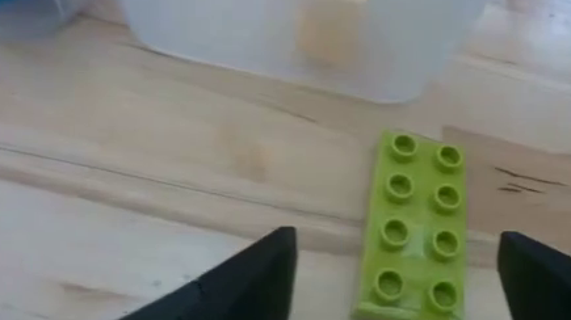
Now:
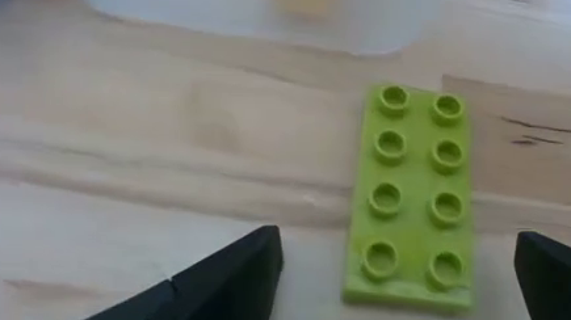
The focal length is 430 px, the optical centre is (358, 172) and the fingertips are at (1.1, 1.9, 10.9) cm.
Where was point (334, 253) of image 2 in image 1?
[348, 277]
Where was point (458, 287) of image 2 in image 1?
[453, 313]
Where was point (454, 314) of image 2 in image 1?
out of view
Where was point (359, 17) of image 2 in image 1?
[376, 70]
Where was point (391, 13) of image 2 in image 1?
[404, 70]
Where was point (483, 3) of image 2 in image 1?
[479, 62]
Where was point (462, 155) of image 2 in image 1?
[459, 199]
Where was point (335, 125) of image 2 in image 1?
[350, 163]
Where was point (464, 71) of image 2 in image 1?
[462, 123]
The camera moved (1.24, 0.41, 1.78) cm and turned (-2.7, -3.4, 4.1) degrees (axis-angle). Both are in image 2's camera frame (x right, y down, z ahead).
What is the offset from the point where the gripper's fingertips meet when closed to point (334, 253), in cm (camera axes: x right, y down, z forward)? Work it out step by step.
Same point in image 1: (348, 277)
Lens distortion: small
Without the rotation = (348, 277) rotated by (2.7, 3.4, -4.1) degrees = (380, 255)
Disparity in x = 380 - 334 = 46 px
Pixels from centre = 380 - 358 = 22 px
Depth = (focal length * move right - pixels from centre * move ahead) / disparity = (430 * 1.24 - 22 * 1.78) / 46 = (533.2 - 39.16) / 46 = 494.04 / 46 = 10.7 cm
Right of the camera = (x - centre x) * depth / focal length = (334 - 358) * 10.7 / 430 = -0.6 cm
Down from the camera = (y - centre y) * depth / focal length = (253 - 172) * 10.7 / 430 = 2.0 cm
Offset = (right, down, depth) - fingertips = (-0.6, 2.0, 10.7) - (1.1, 1.9, 10.9) = (-1.7, 0.1, -0.2) cm
If I closed now, would that point be between the fingertips? yes
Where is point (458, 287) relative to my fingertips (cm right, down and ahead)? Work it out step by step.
Same point in image 1: (453, 313)
Lens distortion: small
Without the rotation = (453, 313) rotated by (2.7, 3.4, -4.1) degrees = (488, 285)
Disparity in x = 488 - 458 = 30 px
Pixels from centre = 488 - 358 = 130 px
Depth = (focal length * move right - pixels from centre * move ahead) / disparity = (430 * 1.24 - 130 * 1.78) / 30 = (533.2 - 231.4) / 30 = 301.8 / 30 = 10.1 cm
Right of the camera = (x - centre x) * depth / focal length = (458 - 358) * 10.1 / 430 = 2.3 cm
Down from the camera = (y - centre y) * depth / focal length = (287 - 172) * 10.1 / 430 = 2.7 cm
Offset = (right, down, depth) - fingertips = (2.3, 2.7, 10.1) - (1.1, 1.9, 10.9) = (1.2, 0.8, -0.8) cm
If I closed now, would that point be between the fingertips? yes
